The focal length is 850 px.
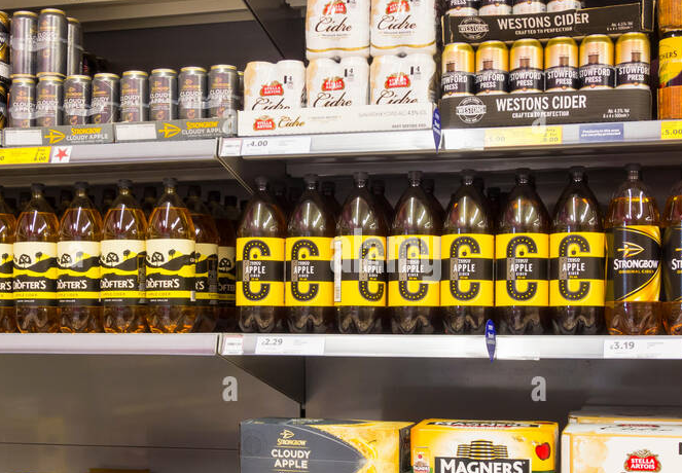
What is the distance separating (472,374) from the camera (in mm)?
2460

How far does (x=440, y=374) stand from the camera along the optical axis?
249 cm

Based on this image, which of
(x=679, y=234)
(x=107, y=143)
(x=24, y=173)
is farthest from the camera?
(x=24, y=173)

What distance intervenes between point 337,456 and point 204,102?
0.97 meters

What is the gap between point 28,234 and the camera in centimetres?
238

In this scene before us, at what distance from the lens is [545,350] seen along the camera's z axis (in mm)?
1835

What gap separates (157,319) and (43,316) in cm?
33

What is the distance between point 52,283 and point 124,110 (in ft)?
1.60

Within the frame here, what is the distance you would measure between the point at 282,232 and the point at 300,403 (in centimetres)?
62

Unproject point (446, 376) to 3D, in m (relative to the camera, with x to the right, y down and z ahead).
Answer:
(0.32, 0.42, 2.48)

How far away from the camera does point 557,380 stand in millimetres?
2409

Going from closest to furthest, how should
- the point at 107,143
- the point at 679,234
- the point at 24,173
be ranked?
the point at 679,234, the point at 107,143, the point at 24,173

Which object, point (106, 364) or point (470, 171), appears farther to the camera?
point (106, 364)

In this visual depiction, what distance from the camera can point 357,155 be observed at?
7.36 feet

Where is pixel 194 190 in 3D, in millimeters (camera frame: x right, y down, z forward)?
(-408, -125, 2424)

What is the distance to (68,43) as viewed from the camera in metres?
2.40

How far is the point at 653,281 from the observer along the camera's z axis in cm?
187

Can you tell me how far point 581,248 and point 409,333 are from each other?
0.45 m

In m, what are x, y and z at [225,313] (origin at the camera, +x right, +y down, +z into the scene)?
(-0.31, 0.21, 2.32)

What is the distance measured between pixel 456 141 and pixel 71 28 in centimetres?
116

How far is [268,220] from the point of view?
223 cm

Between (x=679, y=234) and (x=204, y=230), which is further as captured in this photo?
(x=204, y=230)
